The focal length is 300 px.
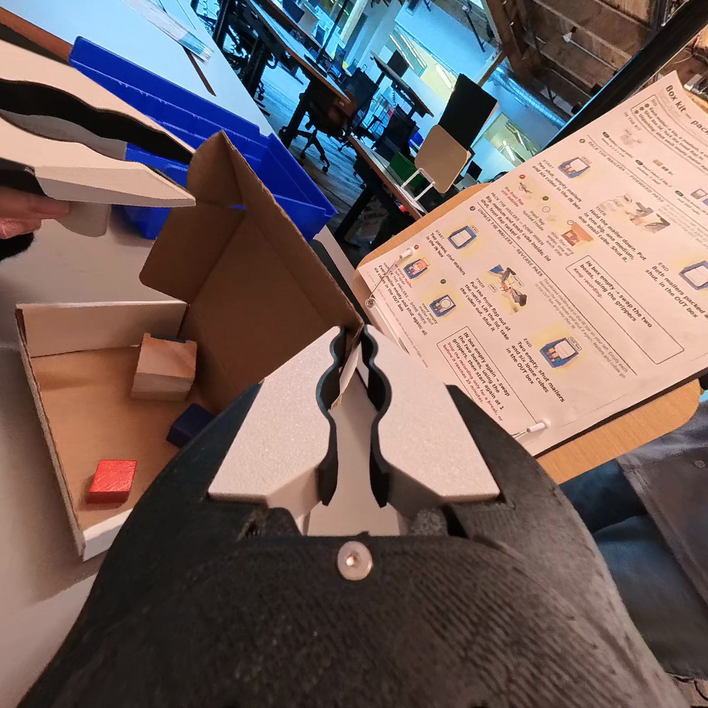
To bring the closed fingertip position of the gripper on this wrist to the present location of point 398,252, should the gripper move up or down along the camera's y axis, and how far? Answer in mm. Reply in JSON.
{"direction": "up", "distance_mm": 121}

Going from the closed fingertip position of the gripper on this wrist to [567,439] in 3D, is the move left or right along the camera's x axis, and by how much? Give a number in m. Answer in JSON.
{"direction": "right", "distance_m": 0.211}

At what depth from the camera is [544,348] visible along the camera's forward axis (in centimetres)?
31.6

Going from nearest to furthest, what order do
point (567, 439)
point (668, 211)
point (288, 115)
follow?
1. point (567, 439)
2. point (668, 211)
3. point (288, 115)

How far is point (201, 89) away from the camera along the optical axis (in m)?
0.68

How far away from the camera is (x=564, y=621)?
0.142 feet

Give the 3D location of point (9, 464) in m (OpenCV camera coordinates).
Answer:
(-0.210, 0.067, 0.181)

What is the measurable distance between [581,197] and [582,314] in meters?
0.14

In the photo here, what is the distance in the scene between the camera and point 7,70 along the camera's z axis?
0.452ft

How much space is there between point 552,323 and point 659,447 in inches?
13.04

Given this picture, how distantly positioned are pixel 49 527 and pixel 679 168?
645 millimetres

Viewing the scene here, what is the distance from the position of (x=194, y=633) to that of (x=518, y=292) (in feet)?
1.23

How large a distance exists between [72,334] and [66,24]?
63.5 centimetres

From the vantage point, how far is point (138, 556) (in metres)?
0.05

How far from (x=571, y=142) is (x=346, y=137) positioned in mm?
4450

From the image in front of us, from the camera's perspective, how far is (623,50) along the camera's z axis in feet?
12.95

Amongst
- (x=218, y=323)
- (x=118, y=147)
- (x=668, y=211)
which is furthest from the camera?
(x=668, y=211)

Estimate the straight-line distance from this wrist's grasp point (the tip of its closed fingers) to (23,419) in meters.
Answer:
0.23

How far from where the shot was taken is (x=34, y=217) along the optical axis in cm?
16.3

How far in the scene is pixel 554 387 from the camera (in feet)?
1.00

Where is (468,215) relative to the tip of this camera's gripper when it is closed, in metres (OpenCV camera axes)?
(0.145, -0.162, 0.225)

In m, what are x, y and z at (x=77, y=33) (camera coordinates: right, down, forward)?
(-0.452, -0.525, 0.486)

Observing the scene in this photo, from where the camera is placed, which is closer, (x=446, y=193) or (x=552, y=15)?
(x=446, y=193)

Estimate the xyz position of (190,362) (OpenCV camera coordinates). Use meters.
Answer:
(-0.130, 0.007, 0.236)

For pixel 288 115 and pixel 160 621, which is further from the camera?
pixel 288 115

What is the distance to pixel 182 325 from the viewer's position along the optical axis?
10.36 inches

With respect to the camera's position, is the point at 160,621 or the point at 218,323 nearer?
the point at 160,621
